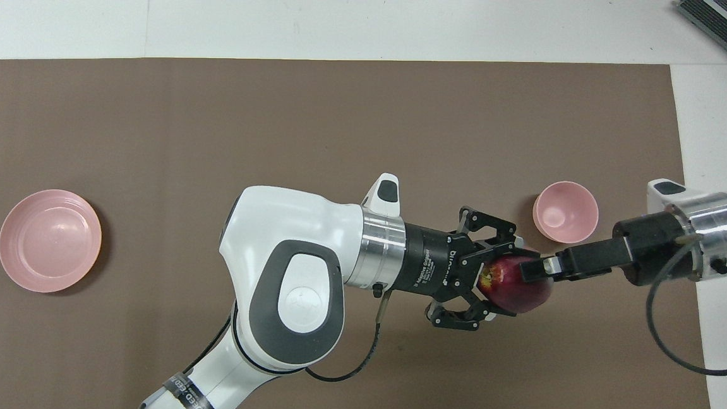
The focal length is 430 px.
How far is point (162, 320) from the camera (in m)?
0.85
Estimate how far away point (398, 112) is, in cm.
92.1
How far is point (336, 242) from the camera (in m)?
0.43
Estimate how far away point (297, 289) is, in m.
0.38
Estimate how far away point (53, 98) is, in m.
0.92
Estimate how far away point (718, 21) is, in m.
0.93
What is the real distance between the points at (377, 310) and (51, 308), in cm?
64.1
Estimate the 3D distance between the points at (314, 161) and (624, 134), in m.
0.66
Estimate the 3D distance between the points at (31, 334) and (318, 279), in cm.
73.4
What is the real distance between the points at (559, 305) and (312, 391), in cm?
51.5
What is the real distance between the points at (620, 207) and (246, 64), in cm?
83.6
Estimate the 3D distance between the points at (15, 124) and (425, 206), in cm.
87.0
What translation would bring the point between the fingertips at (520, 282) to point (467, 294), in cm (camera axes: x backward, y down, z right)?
2.7, 1.0, -7.3
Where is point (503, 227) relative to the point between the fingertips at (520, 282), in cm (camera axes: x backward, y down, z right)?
3.9, -6.7, -3.6
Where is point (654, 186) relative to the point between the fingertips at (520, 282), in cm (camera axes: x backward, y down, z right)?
0.4, -11.7, 15.9
